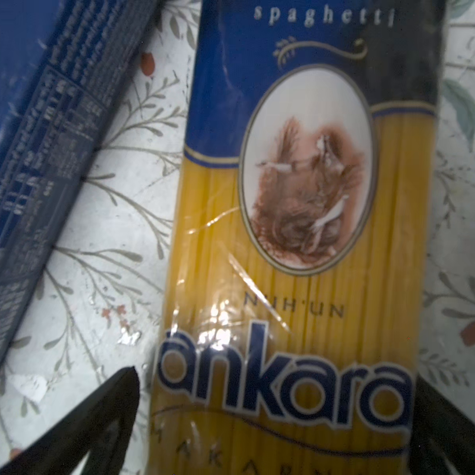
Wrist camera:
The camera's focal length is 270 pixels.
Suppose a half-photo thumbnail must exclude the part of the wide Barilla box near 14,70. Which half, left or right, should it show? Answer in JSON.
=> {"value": "right"}
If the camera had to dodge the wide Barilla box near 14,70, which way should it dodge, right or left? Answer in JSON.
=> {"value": "right"}
